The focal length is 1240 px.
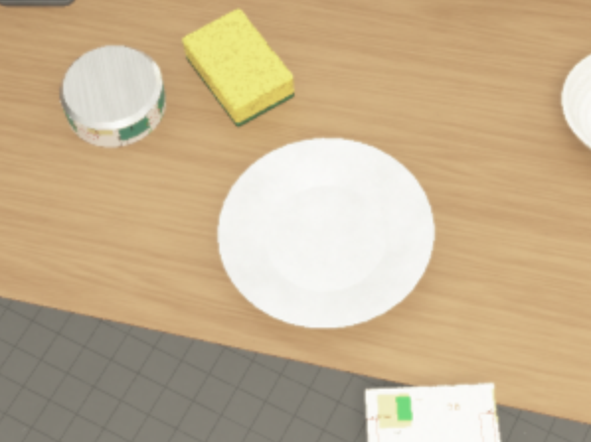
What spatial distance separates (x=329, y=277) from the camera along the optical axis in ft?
3.122

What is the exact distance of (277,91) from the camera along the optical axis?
1017 mm

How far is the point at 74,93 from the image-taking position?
3.312 feet

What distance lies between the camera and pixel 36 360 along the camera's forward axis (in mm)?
937

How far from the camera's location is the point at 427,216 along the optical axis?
3.143 ft

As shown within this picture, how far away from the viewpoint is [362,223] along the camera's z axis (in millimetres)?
973

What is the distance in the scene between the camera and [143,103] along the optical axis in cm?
100.1

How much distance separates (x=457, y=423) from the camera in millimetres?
864

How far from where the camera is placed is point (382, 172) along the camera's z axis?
0.983 m
